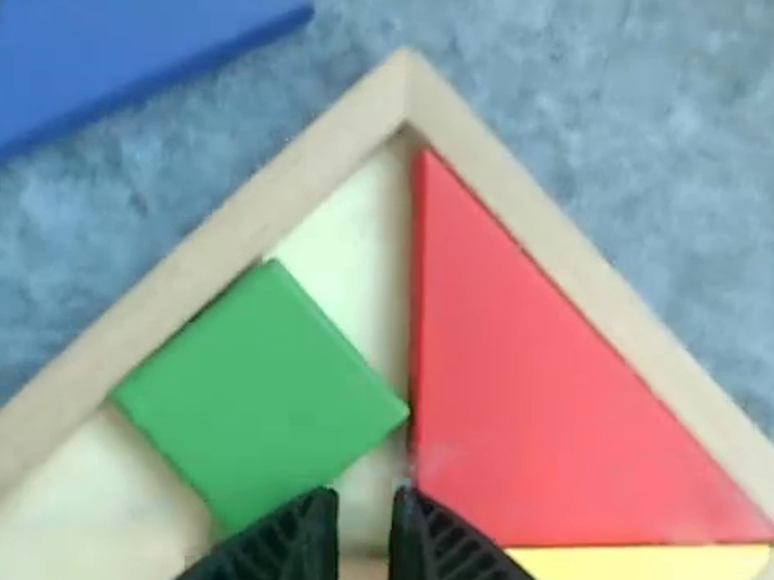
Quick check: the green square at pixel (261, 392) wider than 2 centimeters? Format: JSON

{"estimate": true}

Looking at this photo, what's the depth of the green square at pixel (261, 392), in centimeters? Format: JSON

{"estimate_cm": 11.9}

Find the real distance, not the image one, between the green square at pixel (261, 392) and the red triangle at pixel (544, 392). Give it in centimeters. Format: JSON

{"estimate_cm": 4.9}

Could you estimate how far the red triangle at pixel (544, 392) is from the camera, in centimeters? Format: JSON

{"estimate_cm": 12.8}

